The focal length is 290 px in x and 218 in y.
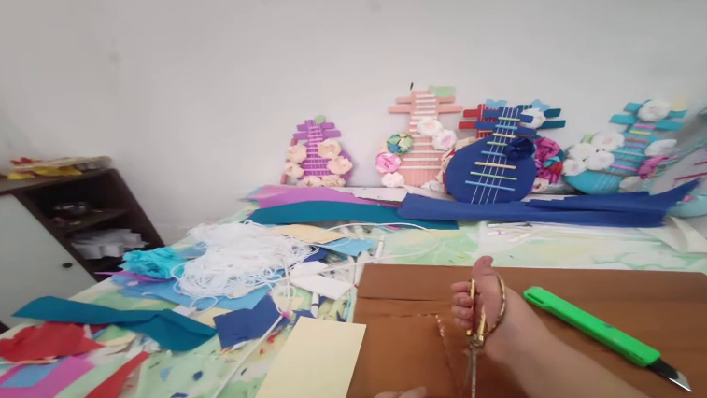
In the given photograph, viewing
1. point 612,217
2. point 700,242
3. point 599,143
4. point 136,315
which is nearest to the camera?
point 136,315

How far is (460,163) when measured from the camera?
0.714 metres

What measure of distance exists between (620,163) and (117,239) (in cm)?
191.5

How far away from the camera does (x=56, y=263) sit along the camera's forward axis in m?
1.186

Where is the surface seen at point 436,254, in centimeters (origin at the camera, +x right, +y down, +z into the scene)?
(14.7, 12.9, 49.1)

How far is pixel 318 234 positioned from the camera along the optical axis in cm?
57.0

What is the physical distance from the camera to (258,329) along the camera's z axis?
33.7 cm

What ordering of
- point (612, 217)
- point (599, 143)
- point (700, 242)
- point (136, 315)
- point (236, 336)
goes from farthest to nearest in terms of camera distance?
point (599, 143) → point (612, 217) → point (700, 242) → point (136, 315) → point (236, 336)

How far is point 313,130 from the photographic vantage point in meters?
0.960

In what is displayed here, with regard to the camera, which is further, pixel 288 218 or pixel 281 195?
pixel 281 195

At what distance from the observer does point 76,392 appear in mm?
275

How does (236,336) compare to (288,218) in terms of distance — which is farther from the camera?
(288,218)

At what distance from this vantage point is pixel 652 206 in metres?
0.564

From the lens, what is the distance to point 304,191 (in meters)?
0.816

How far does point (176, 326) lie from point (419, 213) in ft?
1.642

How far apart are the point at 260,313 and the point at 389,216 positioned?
376mm

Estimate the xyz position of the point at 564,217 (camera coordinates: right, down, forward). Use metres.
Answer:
(0.448, 0.050, 0.586)

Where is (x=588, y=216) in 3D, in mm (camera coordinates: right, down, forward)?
(492, 47, 574)

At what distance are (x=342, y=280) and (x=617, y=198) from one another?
0.658m

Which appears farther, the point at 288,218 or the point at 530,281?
the point at 288,218

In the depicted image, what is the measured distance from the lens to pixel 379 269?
1.464 ft

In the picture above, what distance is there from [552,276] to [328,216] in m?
0.472

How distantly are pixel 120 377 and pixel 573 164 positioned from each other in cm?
102.1
